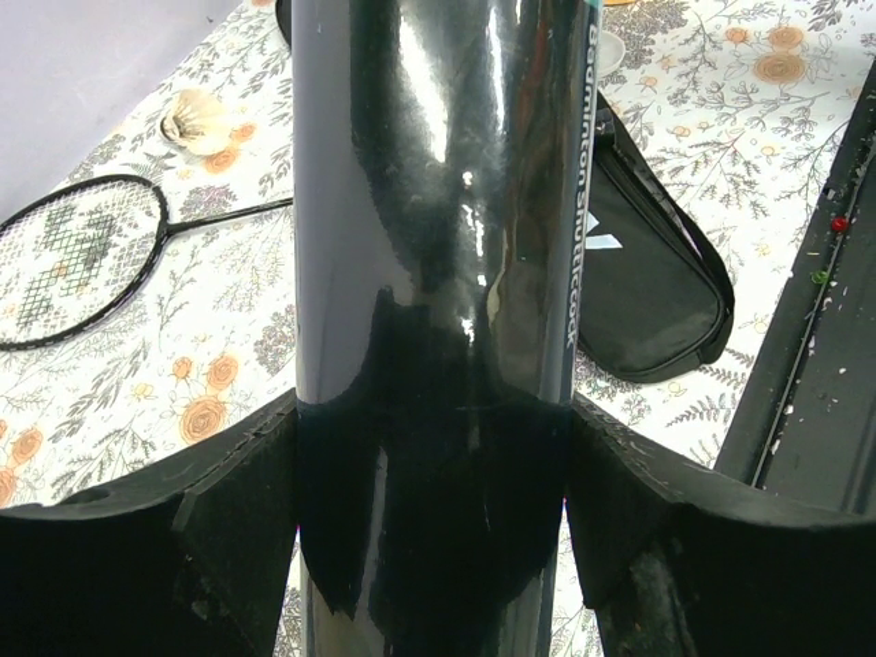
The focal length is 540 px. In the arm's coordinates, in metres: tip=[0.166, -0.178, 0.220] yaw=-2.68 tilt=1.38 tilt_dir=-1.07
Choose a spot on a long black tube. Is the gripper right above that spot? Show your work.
Long black tube: at (442, 126)
Where the gripper would land: (433, 402)
Gap right in the picture ≈ 0.018 m
Gap up in the picture ≈ 0.019 m
Picture right, in the arm's axes = (cos(yaw), sin(yaw)) = (cos(-2.68), sin(-2.68)) = (-0.895, -0.445)
Picture up, in the arm's axes = (-sin(yaw), cos(yaw)) = (0.445, -0.895)
Move = gap right × picture right + gap up × picture up = 0.018 × (-0.895, -0.445) + 0.019 × (0.445, -0.895) = (-0.008, -0.025) m
Goal = tip + move = (0.166, -0.178) + (-0.008, -0.025) = (0.158, -0.203) m
Distance to move = √((-0.008)² + (-0.025)²) = 0.026 m
Lined up (within 0.02 m)? 0.026 ≥ 0.02, so no
